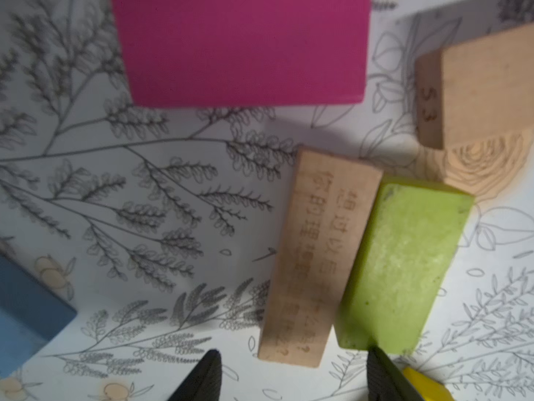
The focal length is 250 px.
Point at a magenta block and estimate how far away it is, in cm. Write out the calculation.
Location: (248, 49)
Edges: (121, 54), (366, 54)
Size in the image = 366 − 121 = 245 px
True size ≈ 5.9 cm
Depth = focal length × true size / size in the image = 250 × 5.9 / 245 = 6.0 cm
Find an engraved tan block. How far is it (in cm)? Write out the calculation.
Location: (316, 259)
Edges: (297, 365), (341, 157)
Size in the image = √((341 − 297)² + (365 − 157)²) = 213 px
True size ≈ 7.4 cm
Depth = focal length × true size / size in the image = 250 × 7.4 / 213 = 8.7 cm
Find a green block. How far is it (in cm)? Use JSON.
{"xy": [403, 264], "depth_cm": 8.1}
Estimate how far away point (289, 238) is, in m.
0.08
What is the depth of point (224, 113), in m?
0.08
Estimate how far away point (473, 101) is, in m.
0.07
